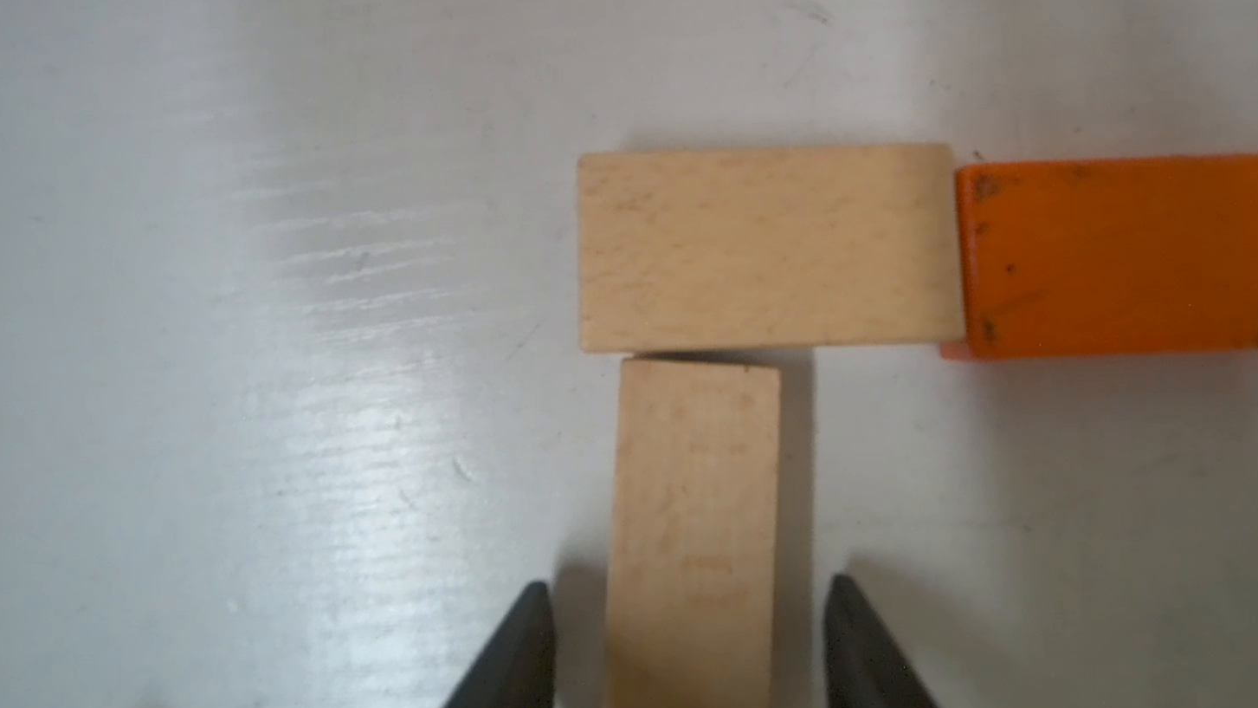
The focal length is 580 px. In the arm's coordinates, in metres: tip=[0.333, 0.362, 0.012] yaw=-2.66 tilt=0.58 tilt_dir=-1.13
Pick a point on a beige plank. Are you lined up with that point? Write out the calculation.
Beige plank: pixel (695, 477)
Spot straight below the gripper: (674, 621)
Gap right in the picture ≈ 0.003 m
Gap up in the picture ≈ 0.022 m
Picture right, in the arm's axes = (cos(yaw), sin(yaw)) = (cos(-2.66), sin(-2.66)) = (-0.886, -0.463)
Picture up, in the arm's axes = (-sin(yaw), cos(yaw)) = (0.463, -0.886)
Move = gap right · picture right + gap up · picture up = 0.003 · (-0.886, -0.463) + 0.022 · (0.463, -0.886) = (0.008, -0.021) m
Goal = tip + move = (0.333, 0.362) + (0.008, -0.021) = (0.341, 0.341) m
Length of the move = √(0.008² + (-0.021)²) = 0.022 m
Lined up (within 0.02 m)? 0.022 ≥ 0.02, so no
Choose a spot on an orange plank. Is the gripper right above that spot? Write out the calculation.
Orange plank: pixel (1215, 254)
Spot straight below the gripper: (674, 621)
Gap right in the picture ≈ 0.083 m
Gap up in the picture ≈ 0.055 m
Picture right, in the arm's axes = (cos(yaw), sin(yaw)) = (cos(-2.66), sin(-2.66)) = (-0.886, -0.463)
Picture up, in the arm's axes = (-sin(yaw), cos(yaw)) = (0.463, -0.886)
Move = gap right · picture right + gap up · picture up = 0.083 · (-0.886, -0.463) + 0.055 · (0.463, -0.886) = (-0.048, -0.087) m
Goal = tip + move = (0.333, 0.362) + (-0.048, -0.087) = (0.285, 0.275) m
Length of the move = √((-0.048)² + (-0.087)²) = 0.099 m
Lined up (within 0.02 m)? 0.099 ≥ 0.02, so no
